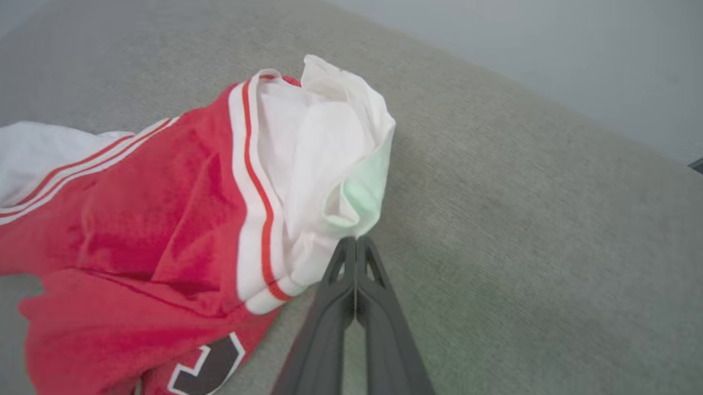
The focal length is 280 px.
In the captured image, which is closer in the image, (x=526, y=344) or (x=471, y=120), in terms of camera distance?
(x=526, y=344)

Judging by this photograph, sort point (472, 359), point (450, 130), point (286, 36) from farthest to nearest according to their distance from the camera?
1. point (286, 36)
2. point (450, 130)
3. point (472, 359)

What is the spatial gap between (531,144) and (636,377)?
173 mm

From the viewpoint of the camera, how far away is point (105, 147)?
8.57 inches

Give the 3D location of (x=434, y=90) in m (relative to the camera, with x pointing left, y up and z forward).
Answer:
(-0.076, 0.098, 0.255)

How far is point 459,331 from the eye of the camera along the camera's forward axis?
0.556 ft

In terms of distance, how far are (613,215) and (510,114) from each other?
11.3 cm

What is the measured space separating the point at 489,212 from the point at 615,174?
123mm

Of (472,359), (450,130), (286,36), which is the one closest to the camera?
(472,359)

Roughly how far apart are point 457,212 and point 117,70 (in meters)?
0.36

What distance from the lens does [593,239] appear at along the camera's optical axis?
0.20 metres

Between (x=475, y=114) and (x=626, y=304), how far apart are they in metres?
0.18

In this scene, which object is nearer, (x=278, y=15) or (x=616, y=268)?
(x=616, y=268)

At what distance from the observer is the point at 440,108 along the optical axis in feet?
0.81

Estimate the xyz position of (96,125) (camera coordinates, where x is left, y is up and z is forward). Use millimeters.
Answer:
(229, 65, 242)

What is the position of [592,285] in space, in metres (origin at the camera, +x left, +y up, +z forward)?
(-0.163, -0.059, 0.183)

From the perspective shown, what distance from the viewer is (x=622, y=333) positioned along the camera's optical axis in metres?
0.17

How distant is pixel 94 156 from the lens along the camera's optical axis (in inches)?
8.31

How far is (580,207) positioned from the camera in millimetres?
209

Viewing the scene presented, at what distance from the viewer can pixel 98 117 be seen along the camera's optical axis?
0.810ft

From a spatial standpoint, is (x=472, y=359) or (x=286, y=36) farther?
(x=286, y=36)

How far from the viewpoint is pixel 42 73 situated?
0.926 feet

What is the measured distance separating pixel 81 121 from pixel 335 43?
254 millimetres
